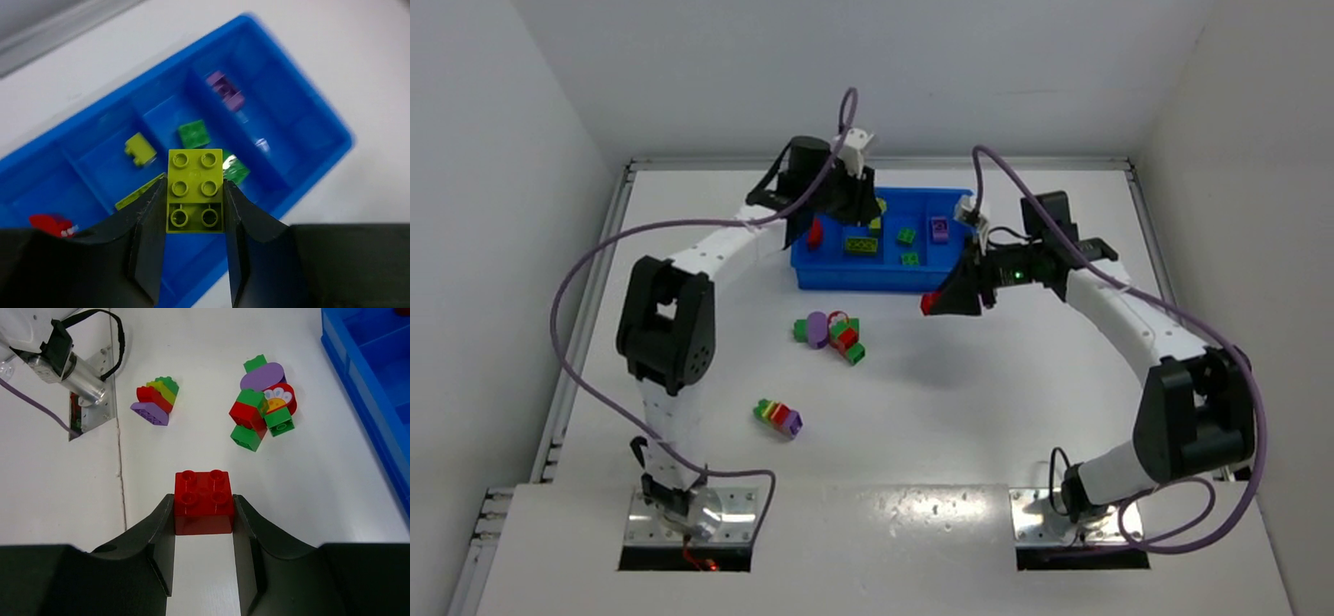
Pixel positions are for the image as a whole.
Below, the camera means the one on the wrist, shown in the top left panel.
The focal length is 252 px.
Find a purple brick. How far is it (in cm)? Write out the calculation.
Position in the image: (224, 90)
Opposite edges: (213, 73), (240, 108)
Span in the image = sqrt((240 - 213)**2 + (108 - 73)**2) = 44 px
True span ~ 5.8 cm
Depth = focal length * true span / span in the image = 252 * 5.8 / 44 = 33.2 cm
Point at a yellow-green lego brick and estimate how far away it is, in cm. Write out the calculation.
Position in the image: (195, 186)
Opposite edges: (194, 149), (194, 232)
Span in the image = 232 - 149 = 83 px
True span ~ 4.8 cm
Depth = focal length * true span / span in the image = 252 * 4.8 / 83 = 14.6 cm
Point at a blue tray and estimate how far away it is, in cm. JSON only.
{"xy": [323, 109], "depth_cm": 28.4}
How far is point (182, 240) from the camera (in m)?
0.30
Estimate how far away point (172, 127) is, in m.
0.32
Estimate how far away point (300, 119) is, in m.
0.32
